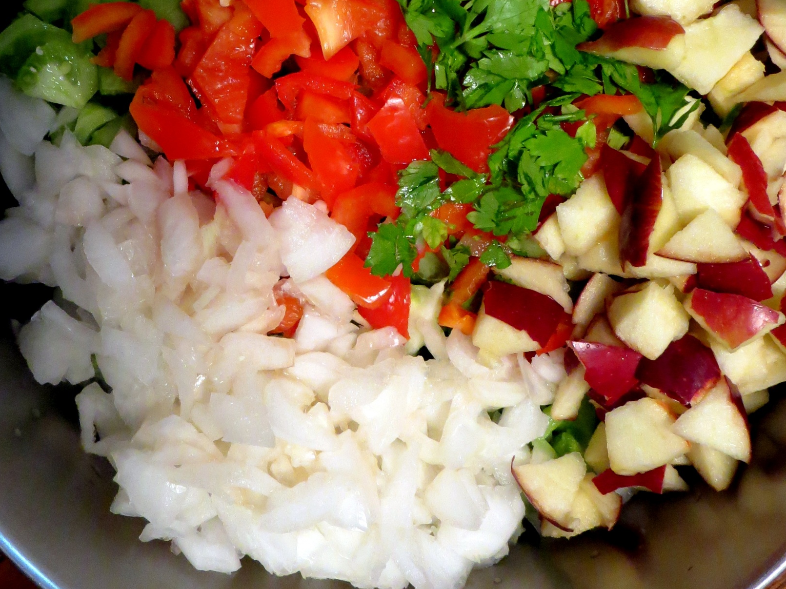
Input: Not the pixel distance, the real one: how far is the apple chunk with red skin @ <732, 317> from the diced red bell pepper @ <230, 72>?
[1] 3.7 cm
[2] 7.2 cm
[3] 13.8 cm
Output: 3
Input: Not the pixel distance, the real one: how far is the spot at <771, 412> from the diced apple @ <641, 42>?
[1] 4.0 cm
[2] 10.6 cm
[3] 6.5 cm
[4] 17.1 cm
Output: 2
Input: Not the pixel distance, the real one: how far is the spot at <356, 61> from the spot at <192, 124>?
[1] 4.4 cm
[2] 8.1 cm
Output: 1
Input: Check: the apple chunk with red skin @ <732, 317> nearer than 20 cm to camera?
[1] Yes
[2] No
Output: 2
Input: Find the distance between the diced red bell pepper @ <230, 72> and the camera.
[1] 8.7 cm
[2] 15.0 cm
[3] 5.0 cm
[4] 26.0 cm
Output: 4
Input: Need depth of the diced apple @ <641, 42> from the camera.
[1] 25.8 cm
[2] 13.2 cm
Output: 1
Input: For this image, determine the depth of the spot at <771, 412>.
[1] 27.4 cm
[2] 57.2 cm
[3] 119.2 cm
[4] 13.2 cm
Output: 1
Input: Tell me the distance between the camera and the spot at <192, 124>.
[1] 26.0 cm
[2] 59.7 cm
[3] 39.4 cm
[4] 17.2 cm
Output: 1
